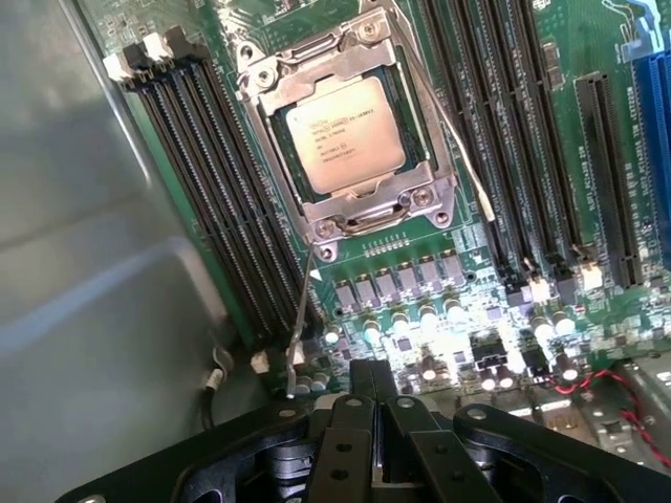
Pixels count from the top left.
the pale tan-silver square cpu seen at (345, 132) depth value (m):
0.170
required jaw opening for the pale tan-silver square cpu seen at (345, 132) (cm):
4.3
